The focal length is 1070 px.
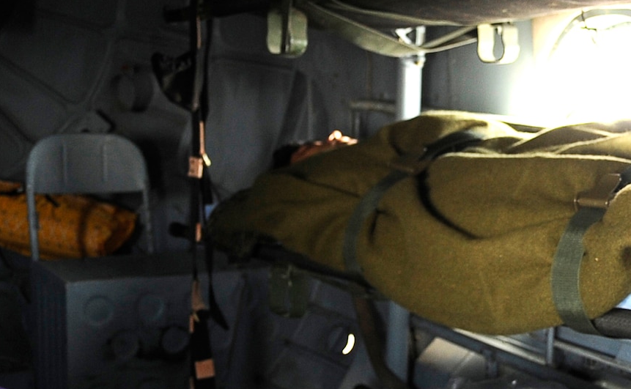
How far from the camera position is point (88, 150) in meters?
4.97

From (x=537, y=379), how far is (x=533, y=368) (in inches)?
3.1

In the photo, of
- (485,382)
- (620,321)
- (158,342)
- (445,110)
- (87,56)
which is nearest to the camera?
(620,321)

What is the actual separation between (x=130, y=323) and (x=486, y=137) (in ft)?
6.78

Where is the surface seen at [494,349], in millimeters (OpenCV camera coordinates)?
(637, 550, 3739)

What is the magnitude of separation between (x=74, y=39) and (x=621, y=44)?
350 centimetres

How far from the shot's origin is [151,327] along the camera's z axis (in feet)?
15.1

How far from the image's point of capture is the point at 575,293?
2239 millimetres

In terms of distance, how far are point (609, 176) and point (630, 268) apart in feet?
0.86

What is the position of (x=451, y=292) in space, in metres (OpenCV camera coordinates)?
(0.33, 0.24, 2.56)

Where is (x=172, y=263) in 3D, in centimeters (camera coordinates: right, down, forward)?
(-62, 31, 474)

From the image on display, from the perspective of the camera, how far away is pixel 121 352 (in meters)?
4.61

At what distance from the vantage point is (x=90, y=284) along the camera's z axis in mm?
4450

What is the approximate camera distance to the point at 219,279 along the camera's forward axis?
4.78m

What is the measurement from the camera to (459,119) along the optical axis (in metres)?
3.31

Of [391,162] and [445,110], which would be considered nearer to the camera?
[391,162]

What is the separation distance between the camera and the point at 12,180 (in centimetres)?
620

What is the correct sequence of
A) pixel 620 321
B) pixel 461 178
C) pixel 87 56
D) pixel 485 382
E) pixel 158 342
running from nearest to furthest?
pixel 620 321
pixel 461 178
pixel 485 382
pixel 158 342
pixel 87 56

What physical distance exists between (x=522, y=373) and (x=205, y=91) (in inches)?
57.1

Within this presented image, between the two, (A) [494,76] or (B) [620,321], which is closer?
(B) [620,321]

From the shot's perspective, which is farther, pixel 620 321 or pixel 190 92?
pixel 190 92

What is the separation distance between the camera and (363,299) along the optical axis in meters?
3.77

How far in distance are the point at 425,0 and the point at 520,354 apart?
51.5 inches
